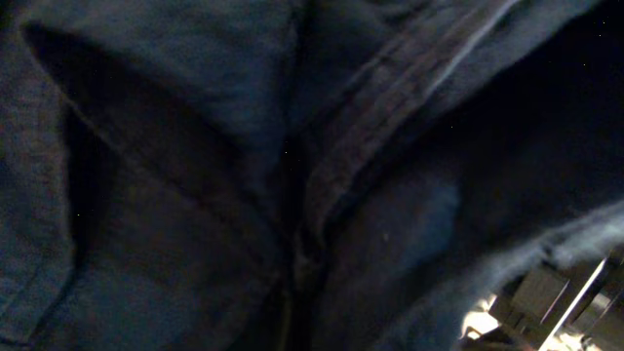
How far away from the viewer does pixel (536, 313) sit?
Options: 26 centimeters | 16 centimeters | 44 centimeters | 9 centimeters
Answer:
16 centimeters
